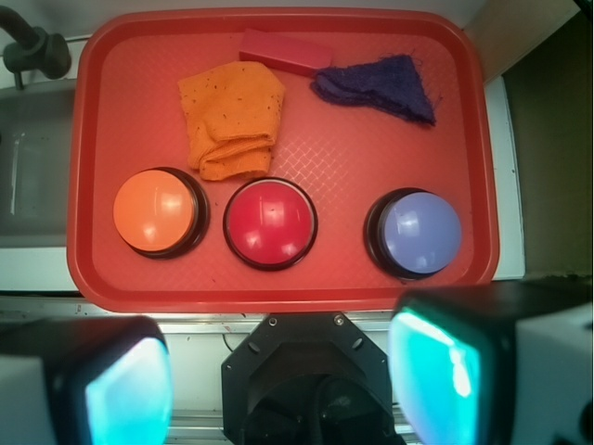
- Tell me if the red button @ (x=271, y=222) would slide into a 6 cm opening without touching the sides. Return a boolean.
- false
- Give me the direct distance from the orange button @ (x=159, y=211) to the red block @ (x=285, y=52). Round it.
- 20 cm
